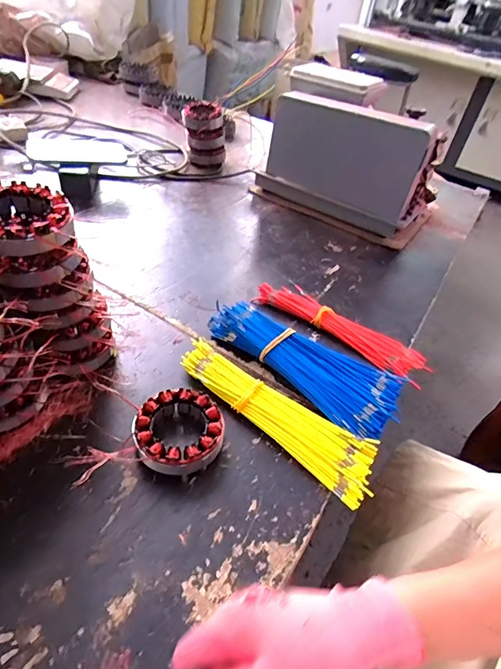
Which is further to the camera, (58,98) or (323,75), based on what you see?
(58,98)

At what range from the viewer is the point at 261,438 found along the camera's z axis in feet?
1.466

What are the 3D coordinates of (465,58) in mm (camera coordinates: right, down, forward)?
(1006, -1288, 1974)

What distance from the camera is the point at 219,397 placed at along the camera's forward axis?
18.57 inches

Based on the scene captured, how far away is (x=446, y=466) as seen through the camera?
0.507 meters

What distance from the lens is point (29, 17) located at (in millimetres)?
1235

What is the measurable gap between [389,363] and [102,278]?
16.21 inches

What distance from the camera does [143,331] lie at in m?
0.543

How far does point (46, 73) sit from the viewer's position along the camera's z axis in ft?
3.837

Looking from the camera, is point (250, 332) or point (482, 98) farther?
point (482, 98)

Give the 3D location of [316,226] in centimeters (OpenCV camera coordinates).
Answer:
(13.0, -21.1, 82.9)

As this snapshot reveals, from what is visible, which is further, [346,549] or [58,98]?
[58,98]

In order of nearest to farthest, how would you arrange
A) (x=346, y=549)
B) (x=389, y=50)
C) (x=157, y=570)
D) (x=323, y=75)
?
(x=157, y=570)
(x=346, y=549)
(x=323, y=75)
(x=389, y=50)

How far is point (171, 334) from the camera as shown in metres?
0.548

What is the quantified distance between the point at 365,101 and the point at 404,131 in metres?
0.143

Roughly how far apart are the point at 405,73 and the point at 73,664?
7.068ft

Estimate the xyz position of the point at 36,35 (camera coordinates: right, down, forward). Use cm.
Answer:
(-65.6, -91.8, 129.6)

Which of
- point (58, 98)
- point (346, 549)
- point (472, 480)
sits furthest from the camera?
point (58, 98)

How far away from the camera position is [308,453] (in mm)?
426

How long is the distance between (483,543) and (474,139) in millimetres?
2612

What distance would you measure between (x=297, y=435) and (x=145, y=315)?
0.261 meters

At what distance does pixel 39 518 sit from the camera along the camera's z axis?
36.3 centimetres

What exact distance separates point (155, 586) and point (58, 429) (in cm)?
18.2
